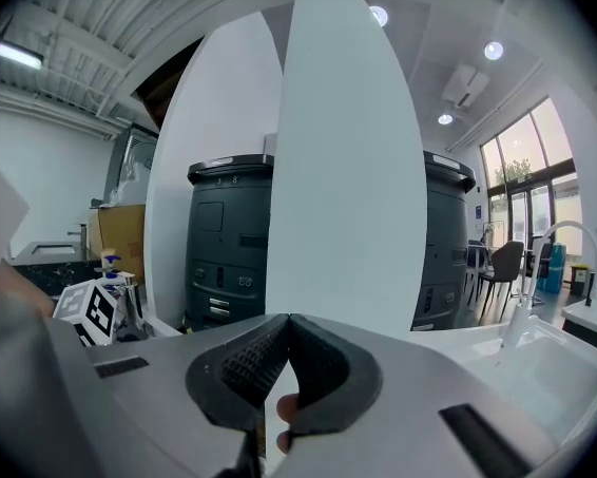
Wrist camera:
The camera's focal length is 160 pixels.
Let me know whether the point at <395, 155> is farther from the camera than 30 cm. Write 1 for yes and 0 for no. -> 0
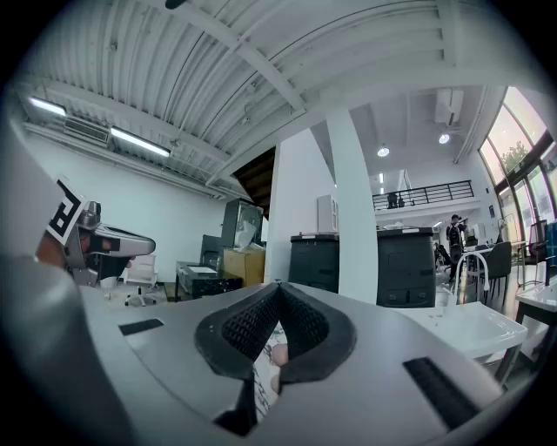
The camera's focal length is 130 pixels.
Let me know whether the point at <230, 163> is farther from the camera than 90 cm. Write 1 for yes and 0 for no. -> 1
